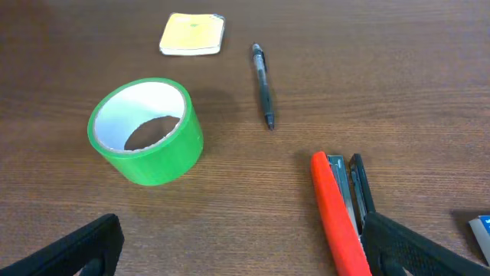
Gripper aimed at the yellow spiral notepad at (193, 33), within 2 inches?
No
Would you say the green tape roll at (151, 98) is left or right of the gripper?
left
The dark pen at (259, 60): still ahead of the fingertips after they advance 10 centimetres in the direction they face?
Yes
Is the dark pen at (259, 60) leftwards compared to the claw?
No
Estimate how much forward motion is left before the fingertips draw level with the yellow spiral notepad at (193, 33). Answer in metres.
0.304
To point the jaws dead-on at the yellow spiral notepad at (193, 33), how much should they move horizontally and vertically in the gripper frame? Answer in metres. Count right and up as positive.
(-0.073, 0.052)
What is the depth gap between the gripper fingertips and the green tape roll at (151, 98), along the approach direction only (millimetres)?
167
